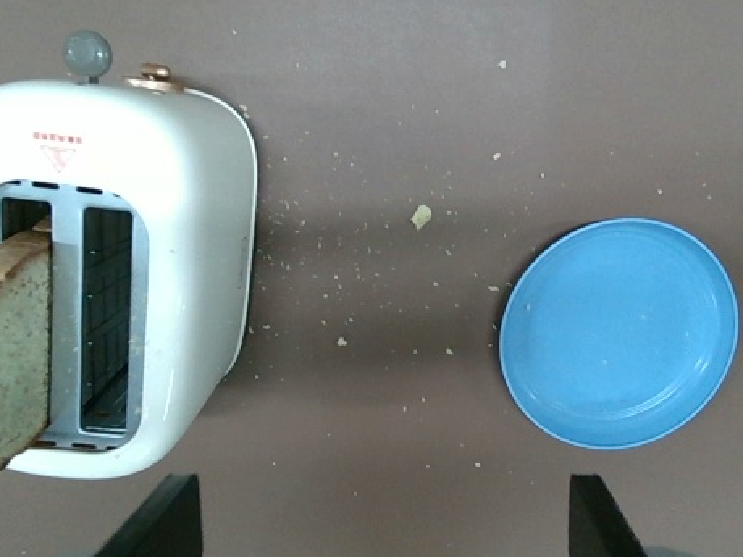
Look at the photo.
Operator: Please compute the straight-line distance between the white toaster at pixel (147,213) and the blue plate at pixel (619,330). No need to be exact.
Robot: 380 mm
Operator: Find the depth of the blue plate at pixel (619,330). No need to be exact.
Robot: 529 mm
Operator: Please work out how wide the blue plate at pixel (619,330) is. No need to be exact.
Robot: 199 mm
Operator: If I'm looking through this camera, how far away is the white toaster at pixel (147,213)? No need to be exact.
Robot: 323 mm
